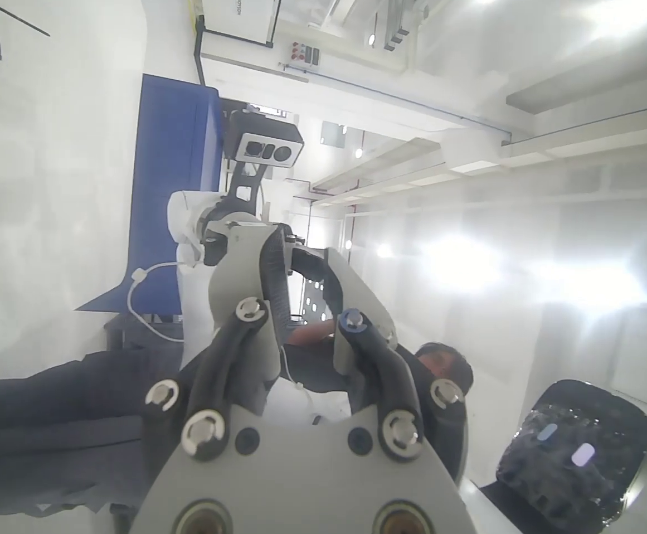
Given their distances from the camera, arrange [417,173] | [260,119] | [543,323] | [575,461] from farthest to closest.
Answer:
[417,173], [543,323], [575,461], [260,119]

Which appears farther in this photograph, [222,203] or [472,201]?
[472,201]

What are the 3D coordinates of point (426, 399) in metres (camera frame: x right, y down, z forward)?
(0.028, 0.035, 0.073)

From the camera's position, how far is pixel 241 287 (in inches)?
4.14

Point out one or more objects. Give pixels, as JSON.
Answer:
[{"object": "zip ties", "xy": [15, 15]}]

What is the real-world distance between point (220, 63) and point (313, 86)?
140.8cm

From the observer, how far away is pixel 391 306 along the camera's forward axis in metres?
6.563

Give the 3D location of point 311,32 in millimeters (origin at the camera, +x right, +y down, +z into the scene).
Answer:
(-177, -3536, 3753)

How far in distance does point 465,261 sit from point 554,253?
1384mm

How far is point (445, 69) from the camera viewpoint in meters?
4.534

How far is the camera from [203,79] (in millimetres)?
3896

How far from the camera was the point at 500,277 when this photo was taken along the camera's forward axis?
15.535 ft

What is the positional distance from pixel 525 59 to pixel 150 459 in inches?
226.44

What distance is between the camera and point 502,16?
134.89 inches

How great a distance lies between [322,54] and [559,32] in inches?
125.83

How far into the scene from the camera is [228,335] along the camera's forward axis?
0.266ft

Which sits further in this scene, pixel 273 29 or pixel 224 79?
pixel 224 79

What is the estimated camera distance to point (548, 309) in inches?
166.50
